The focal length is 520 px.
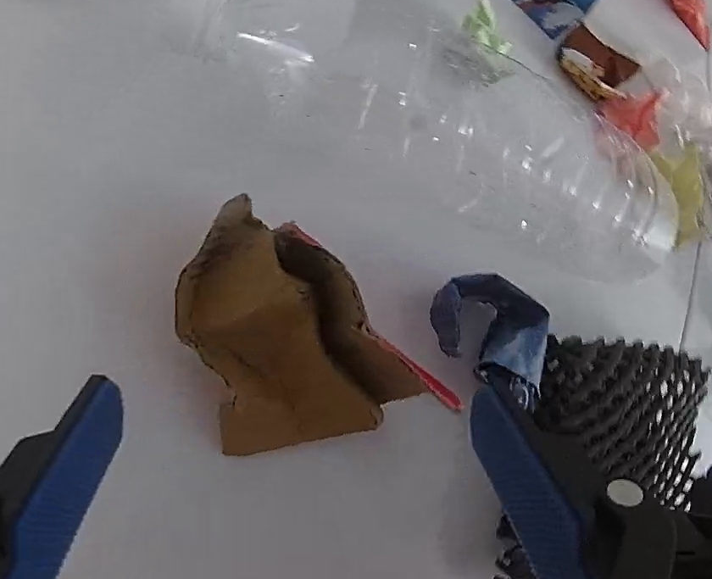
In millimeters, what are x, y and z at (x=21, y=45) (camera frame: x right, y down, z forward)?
(-131, -97, 160)

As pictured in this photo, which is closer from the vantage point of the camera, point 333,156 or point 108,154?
point 108,154

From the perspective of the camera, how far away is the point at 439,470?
0.20 meters

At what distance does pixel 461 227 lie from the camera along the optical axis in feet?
0.73

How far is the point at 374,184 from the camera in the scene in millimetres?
209

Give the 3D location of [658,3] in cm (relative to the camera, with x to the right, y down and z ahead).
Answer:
(28.9, -25.3, 37.0)

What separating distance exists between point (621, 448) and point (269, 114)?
8.09 inches

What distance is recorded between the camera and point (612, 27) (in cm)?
31.7

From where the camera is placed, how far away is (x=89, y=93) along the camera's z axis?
16.9 cm

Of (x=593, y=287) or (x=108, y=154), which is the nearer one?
(x=108, y=154)

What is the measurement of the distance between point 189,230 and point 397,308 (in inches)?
3.29

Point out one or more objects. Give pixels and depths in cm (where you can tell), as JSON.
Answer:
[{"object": "crumpled blue scrap", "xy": [492, 320]}, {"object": "brown-and-red wrapper", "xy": [280, 336], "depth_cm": 14.9}, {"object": "clear plastic bottle", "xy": [442, 129]}]

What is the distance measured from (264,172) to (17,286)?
100mm

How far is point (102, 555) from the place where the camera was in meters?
0.14

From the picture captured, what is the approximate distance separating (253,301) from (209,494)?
0.07 metres

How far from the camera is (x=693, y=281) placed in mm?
294

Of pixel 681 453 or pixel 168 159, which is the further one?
pixel 681 453

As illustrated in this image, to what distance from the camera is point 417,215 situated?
0.21 meters
